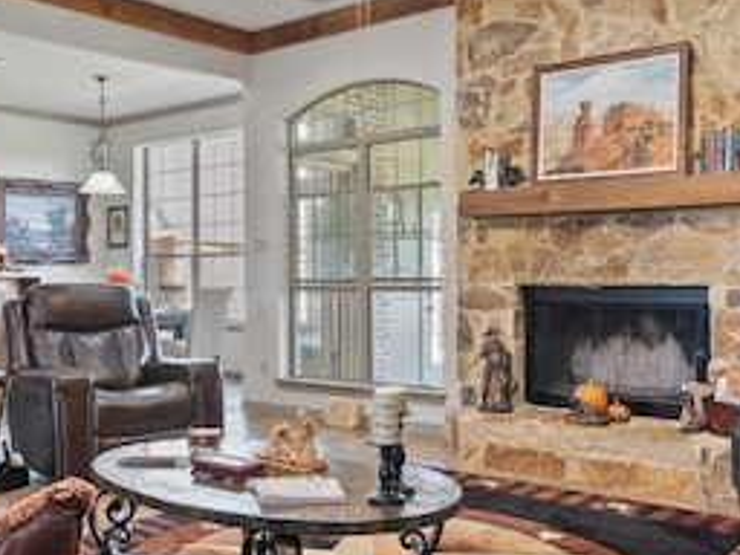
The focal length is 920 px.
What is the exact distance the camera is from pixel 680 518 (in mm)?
4021

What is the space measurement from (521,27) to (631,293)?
1.75 metres

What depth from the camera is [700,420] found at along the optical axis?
4.92m

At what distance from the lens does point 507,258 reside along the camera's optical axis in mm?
5869

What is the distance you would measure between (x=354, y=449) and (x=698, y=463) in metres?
1.88

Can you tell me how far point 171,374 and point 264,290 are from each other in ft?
7.70

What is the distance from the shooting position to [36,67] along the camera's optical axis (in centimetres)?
749

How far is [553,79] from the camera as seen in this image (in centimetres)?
566

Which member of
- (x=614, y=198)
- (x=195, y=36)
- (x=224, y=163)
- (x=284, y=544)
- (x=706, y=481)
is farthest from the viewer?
(x=224, y=163)

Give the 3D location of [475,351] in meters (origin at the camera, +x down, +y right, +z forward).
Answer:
(0.48, 0.66, 5.94)

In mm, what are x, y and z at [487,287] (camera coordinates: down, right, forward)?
(73, 727, 5943)

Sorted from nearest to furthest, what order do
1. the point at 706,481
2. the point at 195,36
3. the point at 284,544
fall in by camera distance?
the point at 284,544 < the point at 706,481 < the point at 195,36

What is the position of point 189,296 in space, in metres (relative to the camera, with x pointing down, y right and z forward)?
(0.21, -1.94, 9.59)

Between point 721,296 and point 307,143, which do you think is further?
point 307,143

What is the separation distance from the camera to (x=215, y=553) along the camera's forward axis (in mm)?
3331

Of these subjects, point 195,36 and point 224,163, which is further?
point 224,163

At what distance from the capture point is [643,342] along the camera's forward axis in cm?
550

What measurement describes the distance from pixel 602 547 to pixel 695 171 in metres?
2.38

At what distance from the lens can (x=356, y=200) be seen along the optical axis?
273 inches

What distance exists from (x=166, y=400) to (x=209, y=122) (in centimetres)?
506

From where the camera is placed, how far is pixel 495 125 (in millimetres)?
5906

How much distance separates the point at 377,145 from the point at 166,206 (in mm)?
3686

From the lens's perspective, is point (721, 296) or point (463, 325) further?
point (463, 325)
